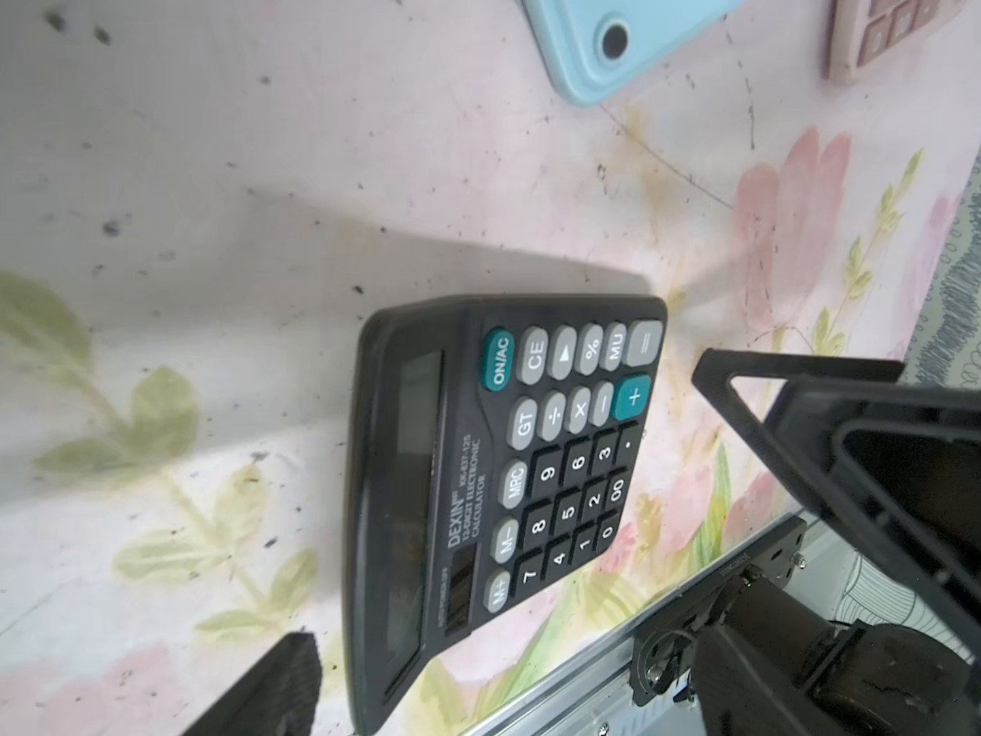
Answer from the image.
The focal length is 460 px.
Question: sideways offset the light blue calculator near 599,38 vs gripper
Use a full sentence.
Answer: The arm's lateral step to align the jaws with the light blue calculator near 599,38 is 2.6 cm to the right.

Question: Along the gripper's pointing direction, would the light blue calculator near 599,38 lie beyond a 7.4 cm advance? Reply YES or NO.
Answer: YES.

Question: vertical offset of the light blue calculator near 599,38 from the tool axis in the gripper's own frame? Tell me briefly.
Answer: Move 11.5 cm up.

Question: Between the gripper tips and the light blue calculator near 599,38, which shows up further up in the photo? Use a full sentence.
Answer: In the photo, the light blue calculator near 599,38 appears further up.

